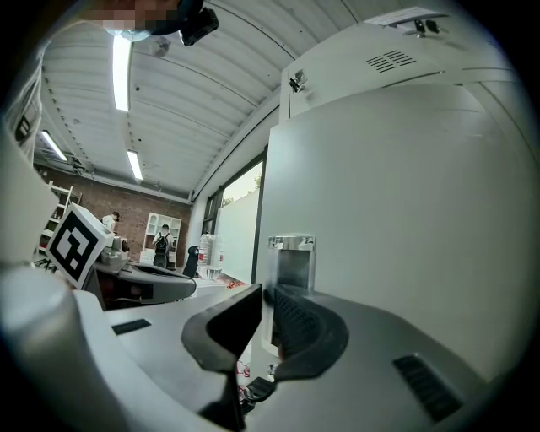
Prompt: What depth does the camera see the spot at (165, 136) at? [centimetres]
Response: 155.6

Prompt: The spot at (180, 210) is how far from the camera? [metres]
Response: 3.530

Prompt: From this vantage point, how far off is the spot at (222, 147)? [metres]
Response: 1.980

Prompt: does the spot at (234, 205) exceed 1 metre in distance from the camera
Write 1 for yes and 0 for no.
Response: 1

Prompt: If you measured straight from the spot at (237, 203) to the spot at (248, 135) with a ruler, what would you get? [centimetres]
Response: 106.1

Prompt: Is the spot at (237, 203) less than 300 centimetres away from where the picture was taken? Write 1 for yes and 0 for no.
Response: 1

